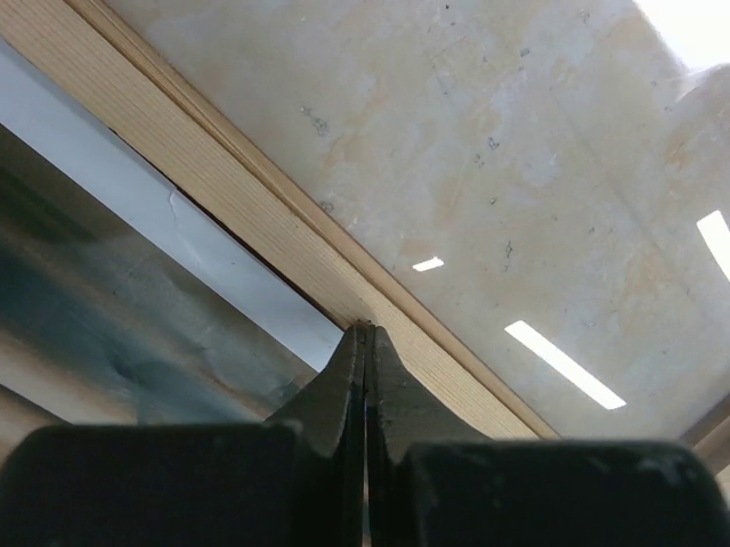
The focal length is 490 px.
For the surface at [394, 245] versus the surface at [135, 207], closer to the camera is the surface at [135, 207].
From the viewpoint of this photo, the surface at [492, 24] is 5.7 inches away.
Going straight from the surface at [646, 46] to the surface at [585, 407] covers 5.6 inches.
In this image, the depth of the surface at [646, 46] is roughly 6.3 inches.
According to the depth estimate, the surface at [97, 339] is 5.8 inches from the camera.
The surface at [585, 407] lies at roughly 8.4 inches from the camera.
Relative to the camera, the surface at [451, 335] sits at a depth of 7.2 inches.
